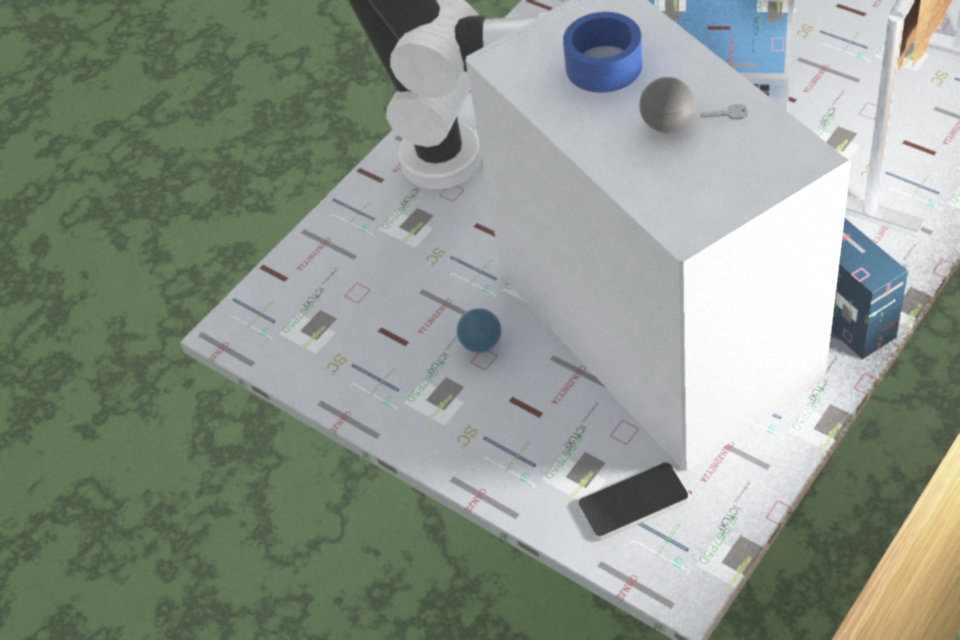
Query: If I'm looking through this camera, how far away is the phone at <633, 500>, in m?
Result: 1.9
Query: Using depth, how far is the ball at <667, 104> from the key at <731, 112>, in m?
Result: 0.1
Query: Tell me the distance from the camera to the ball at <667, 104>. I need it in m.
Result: 1.7
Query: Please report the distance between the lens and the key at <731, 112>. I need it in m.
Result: 1.8
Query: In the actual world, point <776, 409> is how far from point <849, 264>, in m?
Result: 0.2
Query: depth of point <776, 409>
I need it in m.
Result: 2.0
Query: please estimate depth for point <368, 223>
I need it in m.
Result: 2.3
